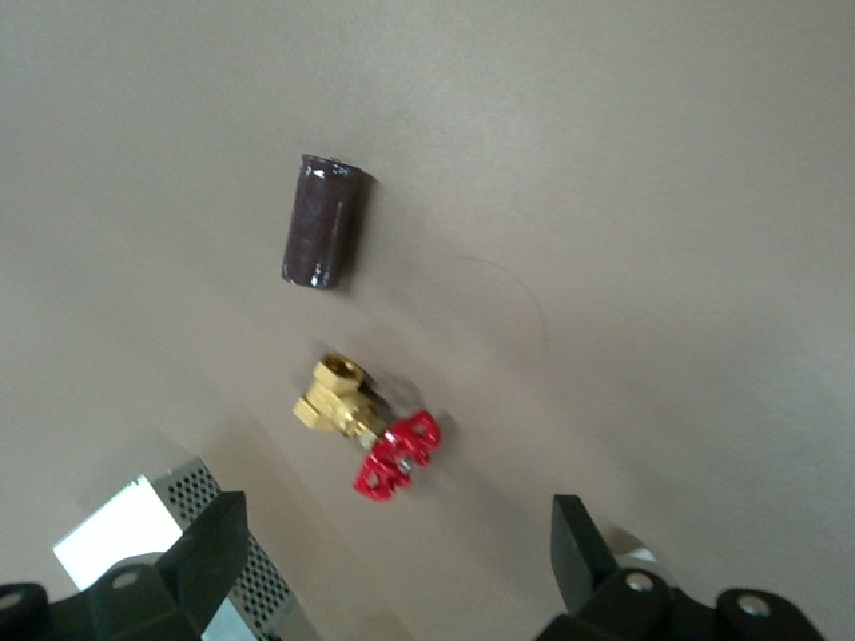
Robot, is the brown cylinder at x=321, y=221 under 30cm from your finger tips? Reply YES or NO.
YES
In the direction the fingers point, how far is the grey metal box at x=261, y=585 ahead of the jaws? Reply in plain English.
The along-axis distance from the fingertips to the grey metal box at x=261, y=585 works out to 13.3cm.
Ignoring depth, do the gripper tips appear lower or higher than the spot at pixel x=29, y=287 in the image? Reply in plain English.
The gripper tips are lower in the image.
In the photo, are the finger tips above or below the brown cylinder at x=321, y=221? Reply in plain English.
In the photo, the finger tips are below the brown cylinder at x=321, y=221.
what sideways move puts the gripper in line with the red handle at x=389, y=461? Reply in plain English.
The horizontal offset in the image from the tool tip to the red handle at x=389, y=461 is 0.9cm left.
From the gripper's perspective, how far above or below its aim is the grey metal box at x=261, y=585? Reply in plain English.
The up/down offset of the grey metal box at x=261, y=585 from the tool axis, in the tool frame, is 10.4cm down.
